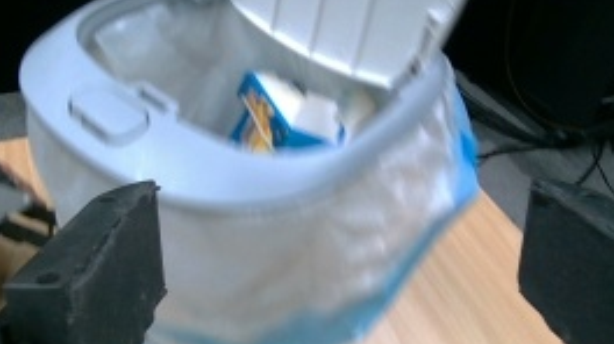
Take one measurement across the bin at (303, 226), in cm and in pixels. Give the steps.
Actual span ≈ 21.8 cm
Edge pixels: (33, 154), (473, 154)
Span in the image = 473 - 33 = 440 px
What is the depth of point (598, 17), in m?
1.446
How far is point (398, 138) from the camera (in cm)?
22.9
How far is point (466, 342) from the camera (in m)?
0.430
